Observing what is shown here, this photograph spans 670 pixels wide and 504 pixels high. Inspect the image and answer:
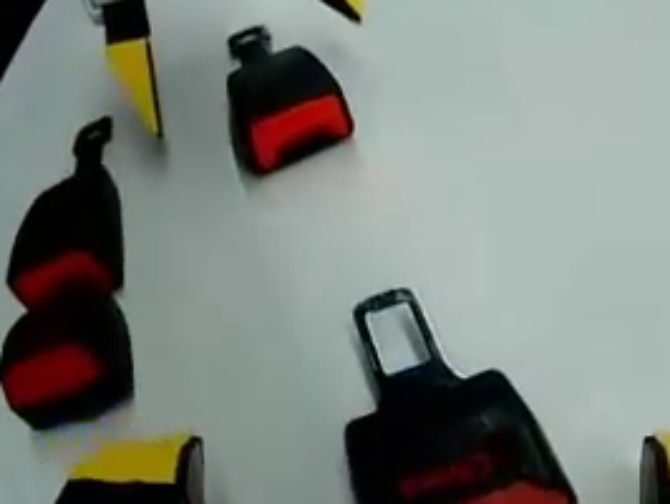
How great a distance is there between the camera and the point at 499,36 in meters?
0.269

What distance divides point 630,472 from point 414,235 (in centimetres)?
11.4

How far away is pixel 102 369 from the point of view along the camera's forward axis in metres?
0.175

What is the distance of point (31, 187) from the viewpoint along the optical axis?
12.01 inches

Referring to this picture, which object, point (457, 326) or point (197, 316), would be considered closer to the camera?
point (457, 326)

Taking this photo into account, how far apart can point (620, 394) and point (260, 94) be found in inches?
7.44

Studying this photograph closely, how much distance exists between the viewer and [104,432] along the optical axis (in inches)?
7.02

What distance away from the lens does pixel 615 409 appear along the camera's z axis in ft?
0.441

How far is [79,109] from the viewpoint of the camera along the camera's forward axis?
0.357 meters

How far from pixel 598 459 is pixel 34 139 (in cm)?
39.9

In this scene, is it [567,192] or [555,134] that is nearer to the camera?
[567,192]

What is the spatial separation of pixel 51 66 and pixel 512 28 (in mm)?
425

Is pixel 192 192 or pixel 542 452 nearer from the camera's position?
pixel 542 452

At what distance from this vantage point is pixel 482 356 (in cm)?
15.9

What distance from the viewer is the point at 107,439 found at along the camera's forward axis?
0.576 ft

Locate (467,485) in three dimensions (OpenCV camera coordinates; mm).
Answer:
(28, 53, 109)

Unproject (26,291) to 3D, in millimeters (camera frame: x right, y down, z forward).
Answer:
(-134, 19, 203)

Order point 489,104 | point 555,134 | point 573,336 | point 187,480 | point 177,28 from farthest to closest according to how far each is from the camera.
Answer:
point 177,28 → point 489,104 → point 555,134 → point 573,336 → point 187,480

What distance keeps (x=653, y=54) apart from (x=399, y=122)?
143 mm

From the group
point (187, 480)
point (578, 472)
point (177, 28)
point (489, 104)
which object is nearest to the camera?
point (187, 480)

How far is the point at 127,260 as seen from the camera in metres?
0.233

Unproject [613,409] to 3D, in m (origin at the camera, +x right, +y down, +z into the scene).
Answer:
(0.079, 0.047, 0.135)

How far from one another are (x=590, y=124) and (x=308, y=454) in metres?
0.176
